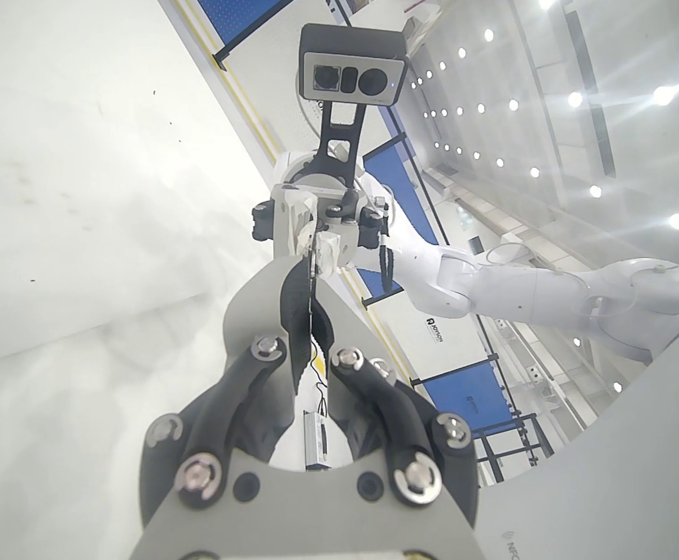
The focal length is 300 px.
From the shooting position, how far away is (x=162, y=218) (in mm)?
310

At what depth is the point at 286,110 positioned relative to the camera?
275.8cm

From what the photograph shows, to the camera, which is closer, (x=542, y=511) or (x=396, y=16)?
(x=542, y=511)

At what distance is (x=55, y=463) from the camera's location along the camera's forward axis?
0.15 m

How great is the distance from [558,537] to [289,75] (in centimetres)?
319.2

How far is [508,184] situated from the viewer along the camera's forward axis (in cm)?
670.5

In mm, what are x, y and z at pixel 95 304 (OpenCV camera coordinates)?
(-184, 18, 206)

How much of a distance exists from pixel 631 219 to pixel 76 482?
6.46 metres

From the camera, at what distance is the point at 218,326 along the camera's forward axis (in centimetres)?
33.0

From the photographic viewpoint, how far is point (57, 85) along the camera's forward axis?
24.1cm

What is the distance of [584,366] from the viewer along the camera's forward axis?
212.41 inches

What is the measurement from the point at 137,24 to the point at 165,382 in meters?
0.53

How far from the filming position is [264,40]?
247.5 cm

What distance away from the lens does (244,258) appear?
1.465 ft

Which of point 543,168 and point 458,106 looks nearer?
point 543,168

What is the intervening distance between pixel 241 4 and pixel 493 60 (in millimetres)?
5159

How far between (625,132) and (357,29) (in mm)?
5924

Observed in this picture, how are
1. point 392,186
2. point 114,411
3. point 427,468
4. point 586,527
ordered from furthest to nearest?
point 392,186
point 586,527
point 114,411
point 427,468

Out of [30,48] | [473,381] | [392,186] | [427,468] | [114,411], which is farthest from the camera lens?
[473,381]

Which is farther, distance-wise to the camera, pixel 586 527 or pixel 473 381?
pixel 473 381

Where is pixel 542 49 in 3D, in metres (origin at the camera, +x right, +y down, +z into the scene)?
(3.225, -3.644, 4.648)

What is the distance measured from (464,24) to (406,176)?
5.15 m

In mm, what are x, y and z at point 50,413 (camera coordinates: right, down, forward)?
(-173, 80, 156)
